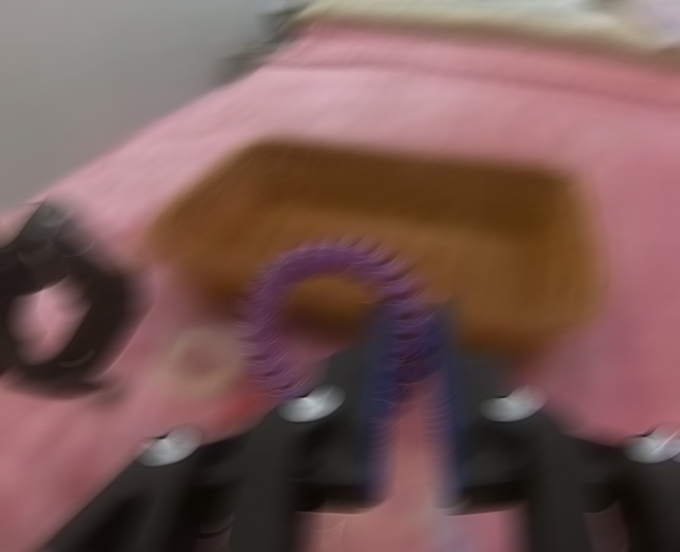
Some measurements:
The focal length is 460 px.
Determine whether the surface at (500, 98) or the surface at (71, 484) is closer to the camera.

the surface at (71, 484)

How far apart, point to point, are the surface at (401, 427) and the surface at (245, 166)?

10.2 inches

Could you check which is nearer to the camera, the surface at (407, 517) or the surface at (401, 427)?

the surface at (407, 517)

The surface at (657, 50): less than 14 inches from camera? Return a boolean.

false

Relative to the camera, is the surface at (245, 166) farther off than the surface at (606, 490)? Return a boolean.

true

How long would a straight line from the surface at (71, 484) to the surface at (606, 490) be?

9.9 inches

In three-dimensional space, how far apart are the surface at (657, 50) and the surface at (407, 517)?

47.4 inches

